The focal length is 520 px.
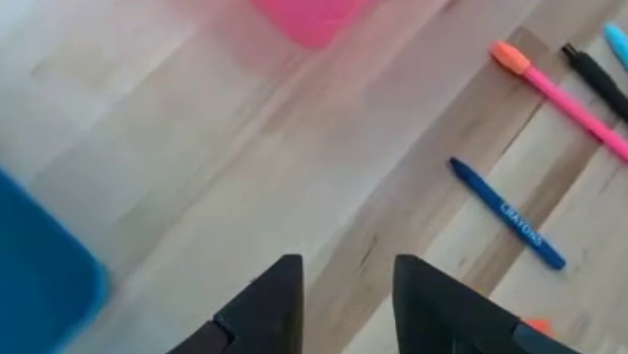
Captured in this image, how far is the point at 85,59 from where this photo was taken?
0.282 m

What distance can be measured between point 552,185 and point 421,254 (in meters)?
0.094

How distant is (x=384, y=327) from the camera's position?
27.7 cm

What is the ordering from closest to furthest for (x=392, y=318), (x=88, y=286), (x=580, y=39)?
(x=88, y=286)
(x=392, y=318)
(x=580, y=39)

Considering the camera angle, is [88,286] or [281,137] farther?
[281,137]

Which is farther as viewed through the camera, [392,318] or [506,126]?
[506,126]

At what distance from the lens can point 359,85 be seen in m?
0.305

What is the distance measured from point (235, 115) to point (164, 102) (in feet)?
0.127

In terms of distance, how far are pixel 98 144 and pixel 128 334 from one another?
10.0 cm

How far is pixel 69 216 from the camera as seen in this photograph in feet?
0.865

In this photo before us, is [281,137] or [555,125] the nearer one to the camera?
[281,137]

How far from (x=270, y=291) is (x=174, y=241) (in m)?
0.196

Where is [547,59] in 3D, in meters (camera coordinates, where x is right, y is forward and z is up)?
(0.148, 0.329, 0.074)

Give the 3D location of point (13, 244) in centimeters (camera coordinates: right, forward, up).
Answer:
(-15.0, 25.5, -3.4)

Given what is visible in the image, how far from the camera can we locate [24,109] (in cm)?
27.2

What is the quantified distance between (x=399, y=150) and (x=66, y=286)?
19.2cm

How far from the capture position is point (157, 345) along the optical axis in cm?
25.8

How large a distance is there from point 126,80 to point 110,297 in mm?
117

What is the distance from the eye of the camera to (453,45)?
0.320 m

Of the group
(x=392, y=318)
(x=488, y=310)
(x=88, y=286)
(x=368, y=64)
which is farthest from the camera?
(x=368, y=64)

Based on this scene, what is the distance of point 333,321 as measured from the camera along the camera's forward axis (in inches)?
10.79

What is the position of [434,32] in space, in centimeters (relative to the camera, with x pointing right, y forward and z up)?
(7.4, 32.0, 8.8)

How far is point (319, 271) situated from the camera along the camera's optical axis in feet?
0.913
